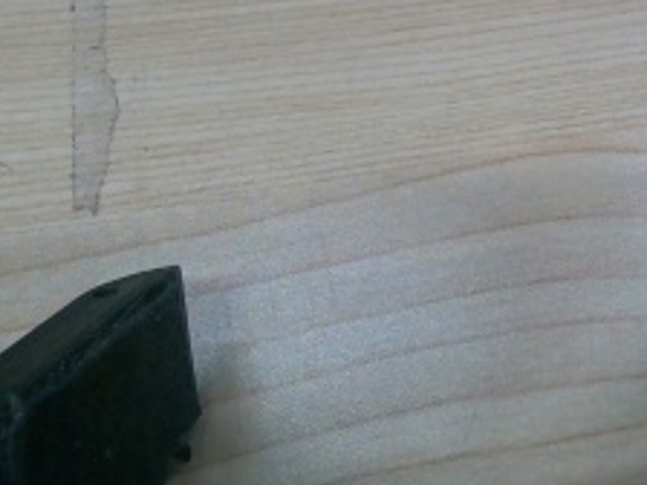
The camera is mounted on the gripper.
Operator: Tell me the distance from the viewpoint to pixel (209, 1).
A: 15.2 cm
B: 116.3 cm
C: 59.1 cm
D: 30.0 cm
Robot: A
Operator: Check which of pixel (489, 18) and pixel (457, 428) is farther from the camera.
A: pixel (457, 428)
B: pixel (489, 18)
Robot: B
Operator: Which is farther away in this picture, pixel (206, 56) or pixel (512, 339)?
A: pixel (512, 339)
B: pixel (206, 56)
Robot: B
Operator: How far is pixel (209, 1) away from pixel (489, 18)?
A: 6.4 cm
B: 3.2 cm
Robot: A
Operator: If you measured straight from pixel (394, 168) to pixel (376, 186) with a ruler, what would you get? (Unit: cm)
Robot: 0.5 cm
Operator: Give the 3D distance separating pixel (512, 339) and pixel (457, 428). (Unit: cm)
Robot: 1.9 cm
